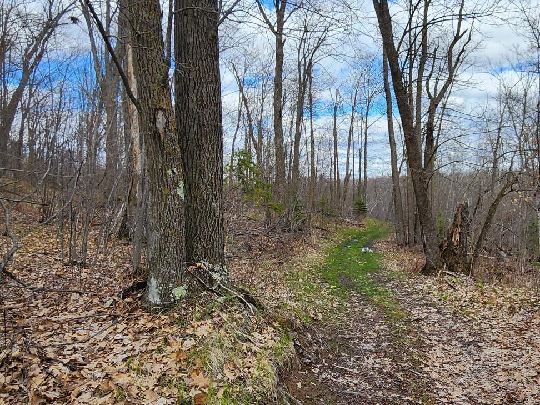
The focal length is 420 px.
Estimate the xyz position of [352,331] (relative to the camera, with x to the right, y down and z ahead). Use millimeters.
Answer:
(1251, 1890, 6096)

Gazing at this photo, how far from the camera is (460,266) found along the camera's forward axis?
385 inches

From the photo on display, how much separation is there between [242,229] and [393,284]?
201 inches

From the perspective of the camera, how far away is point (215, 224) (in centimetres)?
544

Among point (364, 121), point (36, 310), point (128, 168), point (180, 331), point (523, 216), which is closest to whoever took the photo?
point (180, 331)

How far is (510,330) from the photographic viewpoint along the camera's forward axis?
570 cm

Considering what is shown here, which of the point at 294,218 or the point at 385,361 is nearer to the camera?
the point at 385,361

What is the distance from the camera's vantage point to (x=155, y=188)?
199 inches

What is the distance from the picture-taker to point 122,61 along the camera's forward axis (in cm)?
1029

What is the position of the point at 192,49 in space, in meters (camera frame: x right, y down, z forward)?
(-0.80, -1.77, 5.25)

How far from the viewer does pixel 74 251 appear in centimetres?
894

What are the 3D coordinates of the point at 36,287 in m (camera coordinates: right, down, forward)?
(-3.08, 1.19, 7.00)

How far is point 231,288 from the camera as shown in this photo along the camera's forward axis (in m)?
5.31

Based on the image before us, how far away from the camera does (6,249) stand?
9.93m

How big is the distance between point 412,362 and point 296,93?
69.8 ft

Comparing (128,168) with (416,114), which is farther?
(416,114)

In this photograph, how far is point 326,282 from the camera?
9.51 metres

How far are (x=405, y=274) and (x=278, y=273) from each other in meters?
3.33

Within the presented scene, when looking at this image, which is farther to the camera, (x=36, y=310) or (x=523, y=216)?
(x=523, y=216)

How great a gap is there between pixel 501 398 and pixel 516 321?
8.43 feet

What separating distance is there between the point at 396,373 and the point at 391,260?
9288 mm

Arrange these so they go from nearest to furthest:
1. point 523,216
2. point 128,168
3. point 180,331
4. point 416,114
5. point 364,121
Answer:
point 180,331 → point 128,168 → point 416,114 → point 523,216 → point 364,121

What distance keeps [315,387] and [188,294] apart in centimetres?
175
